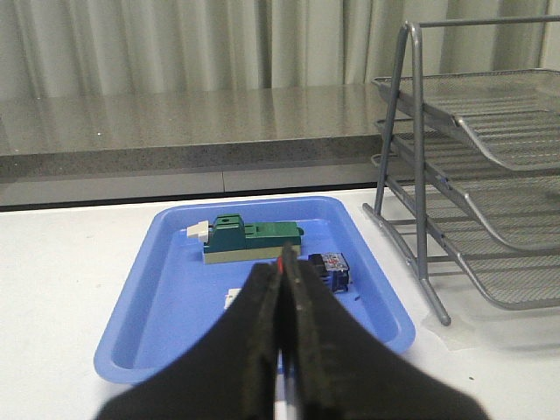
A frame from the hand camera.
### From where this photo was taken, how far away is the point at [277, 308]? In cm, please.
9.9 cm

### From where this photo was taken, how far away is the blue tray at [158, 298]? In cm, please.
46.0 cm

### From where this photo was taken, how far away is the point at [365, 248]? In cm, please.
48.8 cm

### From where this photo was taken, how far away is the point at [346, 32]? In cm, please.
128.7 cm

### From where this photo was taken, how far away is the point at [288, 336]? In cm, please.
9.9 cm

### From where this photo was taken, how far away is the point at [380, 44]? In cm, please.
129.8 cm

